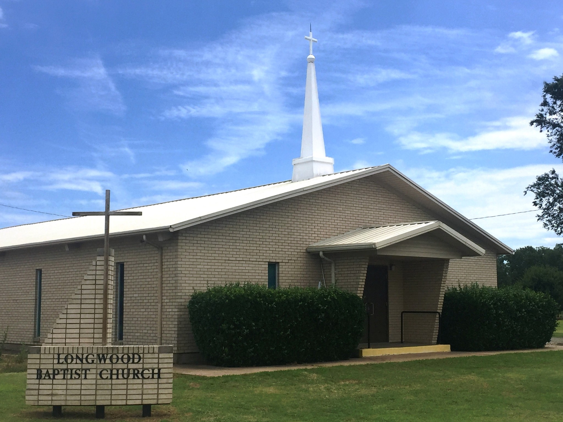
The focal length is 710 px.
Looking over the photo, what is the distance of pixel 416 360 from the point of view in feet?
55.5

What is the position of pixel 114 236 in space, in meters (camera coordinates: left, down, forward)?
(4.20, 0.64, 17.84)

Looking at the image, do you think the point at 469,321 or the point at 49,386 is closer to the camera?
the point at 49,386

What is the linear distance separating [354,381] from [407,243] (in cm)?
585

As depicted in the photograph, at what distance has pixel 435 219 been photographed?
2322 centimetres

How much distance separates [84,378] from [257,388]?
363 centimetres

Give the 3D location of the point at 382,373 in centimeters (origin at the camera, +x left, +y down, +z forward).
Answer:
(-207, 331, 1451)

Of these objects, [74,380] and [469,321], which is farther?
[469,321]

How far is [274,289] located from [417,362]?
369cm

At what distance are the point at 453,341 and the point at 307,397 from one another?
32.5 ft

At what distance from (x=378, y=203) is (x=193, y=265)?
702 cm

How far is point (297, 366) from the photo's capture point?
1560cm

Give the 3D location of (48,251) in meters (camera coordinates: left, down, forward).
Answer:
(7.07, 1.24, 21.62)

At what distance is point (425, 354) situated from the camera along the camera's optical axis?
18781 mm

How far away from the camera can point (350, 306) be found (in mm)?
17000

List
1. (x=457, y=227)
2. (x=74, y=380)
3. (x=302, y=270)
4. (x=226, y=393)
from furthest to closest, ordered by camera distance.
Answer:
(x=457, y=227)
(x=302, y=270)
(x=226, y=393)
(x=74, y=380)

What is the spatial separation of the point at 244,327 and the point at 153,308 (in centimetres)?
295

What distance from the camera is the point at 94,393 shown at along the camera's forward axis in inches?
385

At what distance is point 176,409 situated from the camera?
10.5m

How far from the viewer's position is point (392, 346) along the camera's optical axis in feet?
64.6

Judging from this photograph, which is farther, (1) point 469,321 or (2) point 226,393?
(1) point 469,321

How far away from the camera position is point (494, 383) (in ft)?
44.9

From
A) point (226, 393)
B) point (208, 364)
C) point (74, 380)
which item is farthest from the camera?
point (208, 364)
